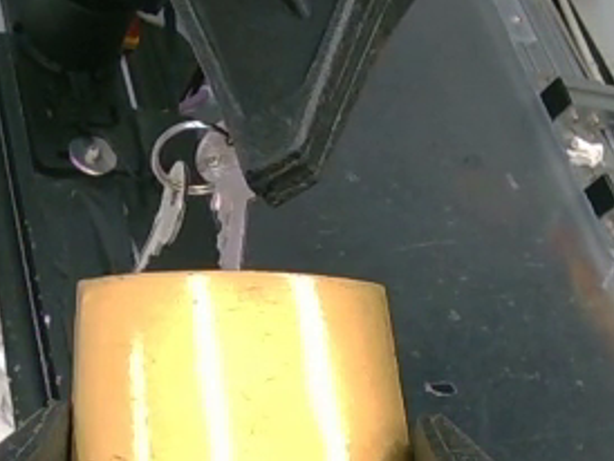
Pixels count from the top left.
Looking at the surface at (77, 383) and the surface at (106, 240), what sits nearer the lens is the surface at (77, 383).
The camera's distance to the surface at (182, 430) comes out to 134 mm.
The nearer to the camera, of the surface at (137, 92) and the surface at (144, 424), is the surface at (144, 424).
The picture puts the surface at (207, 372) at a depth of 139 mm.
The picture puts the surface at (420, 229) at a depth of 663 mm.
The actual distance between the surface at (137, 92) and the surface at (207, 372) is close to 478 mm.
